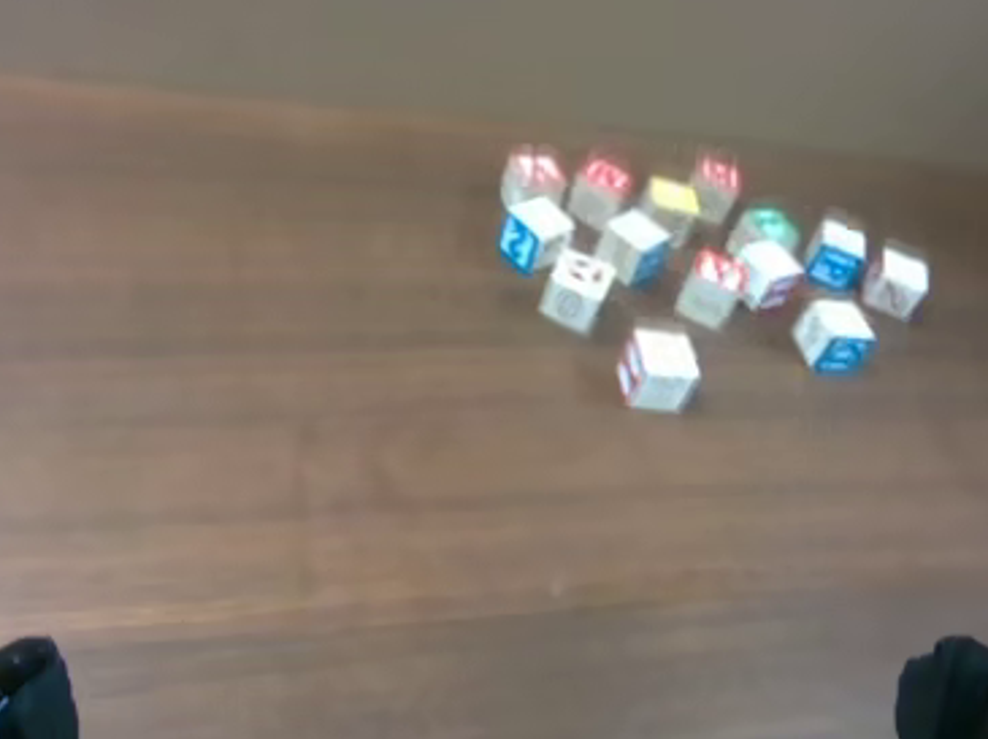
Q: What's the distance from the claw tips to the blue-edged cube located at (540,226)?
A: approx. 42.8 cm
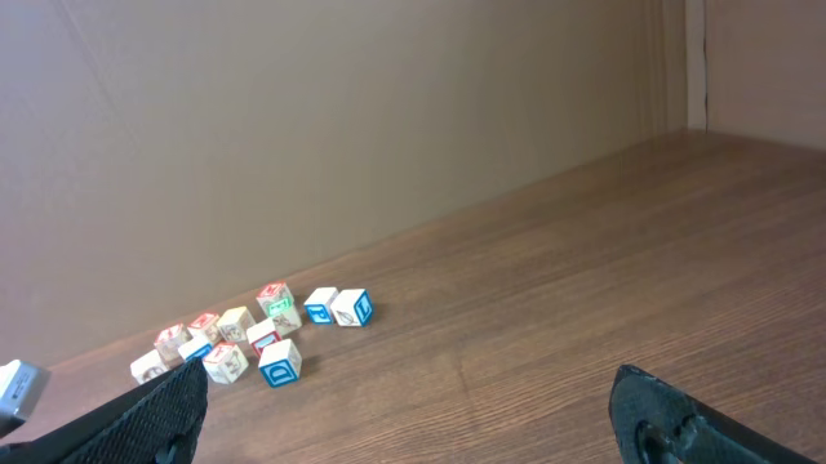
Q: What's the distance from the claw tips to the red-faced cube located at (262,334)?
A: approx. 39.6 cm
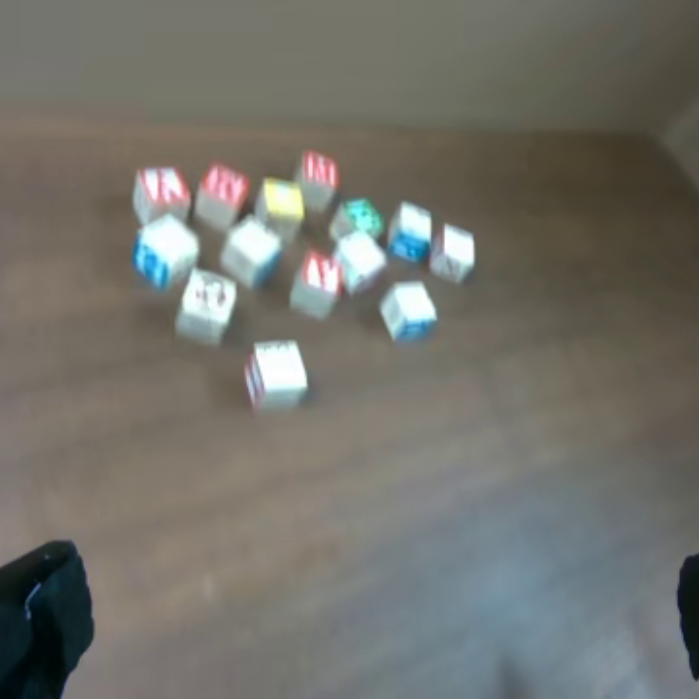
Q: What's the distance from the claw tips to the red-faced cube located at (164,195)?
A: approx. 41.1 cm
